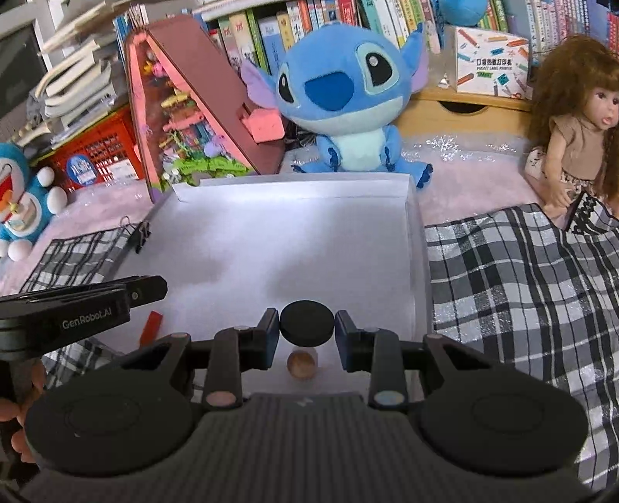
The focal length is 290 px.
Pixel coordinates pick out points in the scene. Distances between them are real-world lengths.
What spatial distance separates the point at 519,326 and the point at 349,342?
0.168 meters

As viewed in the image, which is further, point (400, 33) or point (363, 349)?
point (400, 33)

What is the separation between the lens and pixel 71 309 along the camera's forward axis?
9.6cm

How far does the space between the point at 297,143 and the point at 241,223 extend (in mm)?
167

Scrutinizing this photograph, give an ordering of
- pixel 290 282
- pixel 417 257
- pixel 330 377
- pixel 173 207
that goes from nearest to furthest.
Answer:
pixel 330 377 → pixel 417 257 → pixel 290 282 → pixel 173 207

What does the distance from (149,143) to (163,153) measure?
26 mm

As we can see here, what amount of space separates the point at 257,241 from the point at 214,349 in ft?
0.703

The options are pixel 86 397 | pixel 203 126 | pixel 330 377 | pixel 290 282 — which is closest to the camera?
pixel 86 397

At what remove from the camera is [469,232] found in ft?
0.814

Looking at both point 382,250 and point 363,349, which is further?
point 382,250

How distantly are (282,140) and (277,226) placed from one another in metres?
0.153

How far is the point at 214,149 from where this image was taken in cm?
31.6

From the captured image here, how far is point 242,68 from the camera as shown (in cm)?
30.8

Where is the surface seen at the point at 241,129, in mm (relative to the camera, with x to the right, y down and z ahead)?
(-75, -136, 309)

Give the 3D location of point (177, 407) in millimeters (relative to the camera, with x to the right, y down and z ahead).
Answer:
(-27, 34, 50)

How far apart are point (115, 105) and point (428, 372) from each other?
0.495 m

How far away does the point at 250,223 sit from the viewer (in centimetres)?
30.6

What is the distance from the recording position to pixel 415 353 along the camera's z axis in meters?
0.083

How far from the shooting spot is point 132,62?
221mm

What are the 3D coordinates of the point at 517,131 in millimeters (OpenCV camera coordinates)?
(309, -169, 315)

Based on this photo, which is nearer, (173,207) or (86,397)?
(86,397)

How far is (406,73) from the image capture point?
0.783 feet

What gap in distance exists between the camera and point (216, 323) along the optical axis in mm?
234
